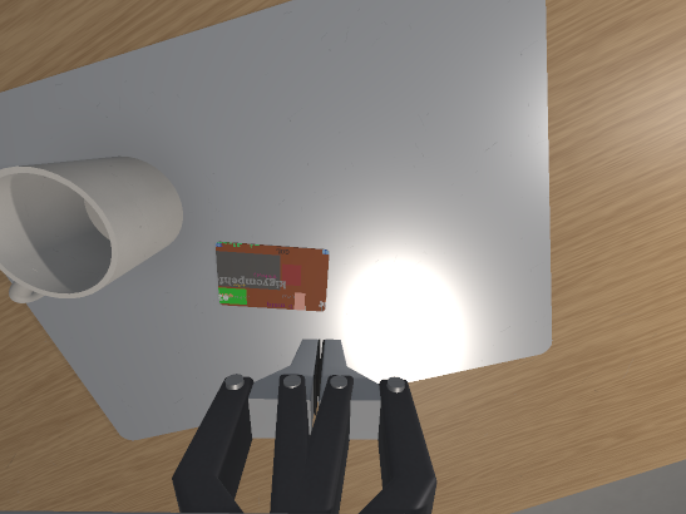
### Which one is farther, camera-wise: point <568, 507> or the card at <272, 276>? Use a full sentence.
Between point <568, 507> and the card at <272, 276>, the more distant from the lens is point <568, 507>.

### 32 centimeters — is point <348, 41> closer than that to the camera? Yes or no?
yes

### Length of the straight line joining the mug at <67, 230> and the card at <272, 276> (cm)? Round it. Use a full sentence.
A string stretched from the mug at <67, 230> to the card at <272, 276> would measure 14 centimeters.

